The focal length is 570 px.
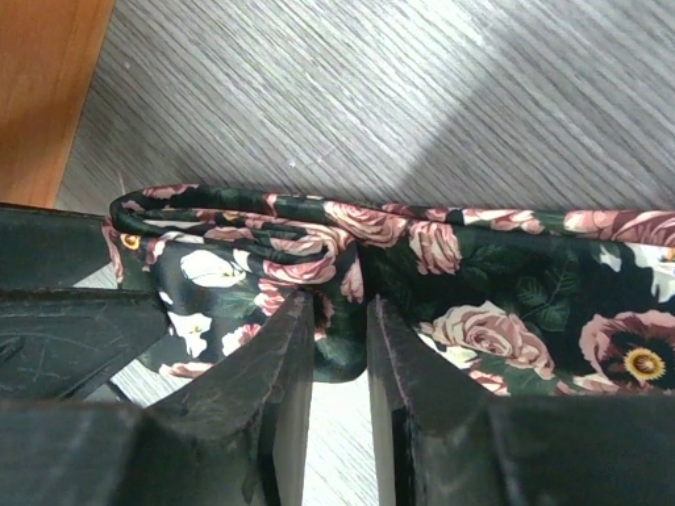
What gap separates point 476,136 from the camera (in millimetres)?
122

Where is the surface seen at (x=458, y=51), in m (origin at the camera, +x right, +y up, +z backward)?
(0.025, 0.042, -0.116)

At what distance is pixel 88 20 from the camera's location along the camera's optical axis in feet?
0.532

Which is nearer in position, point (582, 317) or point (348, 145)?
point (582, 317)

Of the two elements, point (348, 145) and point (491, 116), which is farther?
point (348, 145)

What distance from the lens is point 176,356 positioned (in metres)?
0.167

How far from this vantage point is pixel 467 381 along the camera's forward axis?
0.087 metres

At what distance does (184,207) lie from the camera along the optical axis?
165mm

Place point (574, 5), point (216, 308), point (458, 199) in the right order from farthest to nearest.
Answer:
point (216, 308)
point (458, 199)
point (574, 5)

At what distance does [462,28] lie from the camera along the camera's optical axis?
4.47 inches

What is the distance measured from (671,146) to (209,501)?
0.098 meters

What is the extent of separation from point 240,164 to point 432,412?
0.359 feet

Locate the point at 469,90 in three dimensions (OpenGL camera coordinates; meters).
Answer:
(0.028, 0.034, -0.118)

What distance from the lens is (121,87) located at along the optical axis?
0.582 feet

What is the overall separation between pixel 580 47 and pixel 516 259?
42 mm

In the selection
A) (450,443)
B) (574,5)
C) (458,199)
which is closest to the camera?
(450,443)

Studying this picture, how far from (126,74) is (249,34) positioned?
5.2 cm

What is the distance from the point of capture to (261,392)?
3.22 inches

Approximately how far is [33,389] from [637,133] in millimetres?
148

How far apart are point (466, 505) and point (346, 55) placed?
109mm

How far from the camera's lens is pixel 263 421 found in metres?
0.069

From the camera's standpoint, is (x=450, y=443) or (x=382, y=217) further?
(x=382, y=217)

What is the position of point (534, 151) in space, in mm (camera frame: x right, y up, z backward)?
(41, 21, -116)
